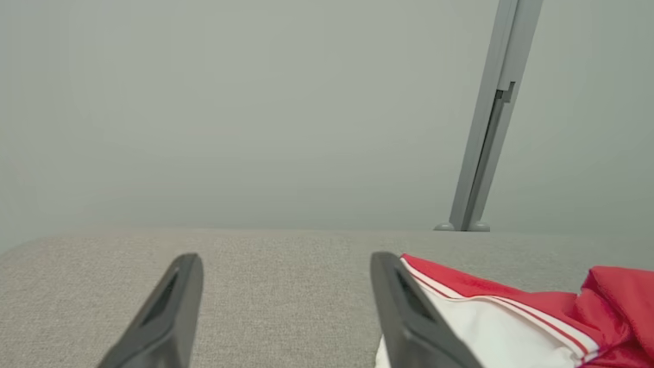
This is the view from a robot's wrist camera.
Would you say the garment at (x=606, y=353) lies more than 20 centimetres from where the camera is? yes
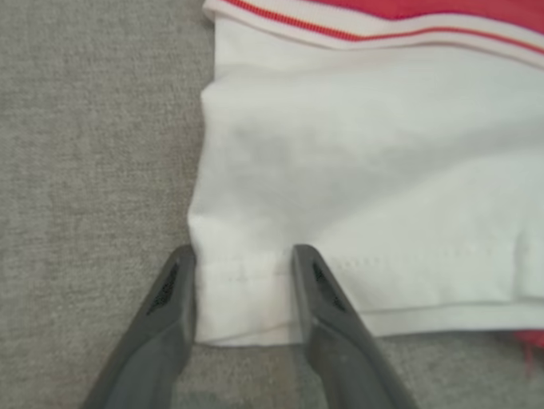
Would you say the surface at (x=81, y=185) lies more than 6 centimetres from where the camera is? yes
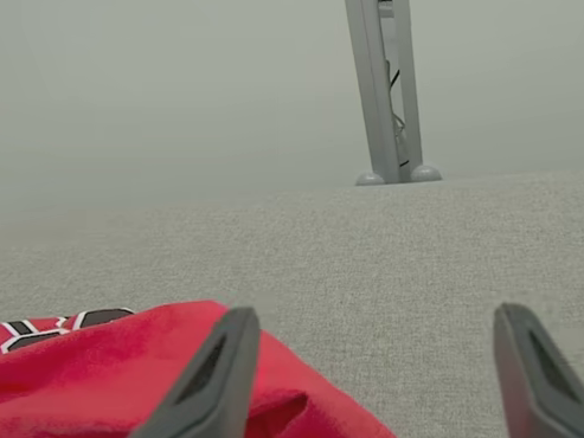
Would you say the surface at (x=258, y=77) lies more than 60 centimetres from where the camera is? yes
